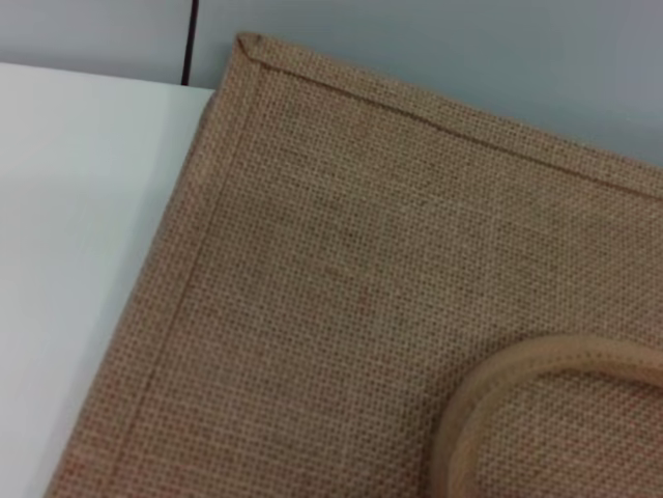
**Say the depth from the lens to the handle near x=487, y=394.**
22.6cm from the camera.

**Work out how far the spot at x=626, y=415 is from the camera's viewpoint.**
24.2cm.

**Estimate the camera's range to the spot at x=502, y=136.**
The camera is 27.6cm from the spot at x=502, y=136.

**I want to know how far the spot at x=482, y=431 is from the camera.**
I'd estimate 22.6cm.

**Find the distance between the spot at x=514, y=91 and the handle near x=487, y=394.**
It comes to 14.7cm.

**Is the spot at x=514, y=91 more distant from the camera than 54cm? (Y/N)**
N

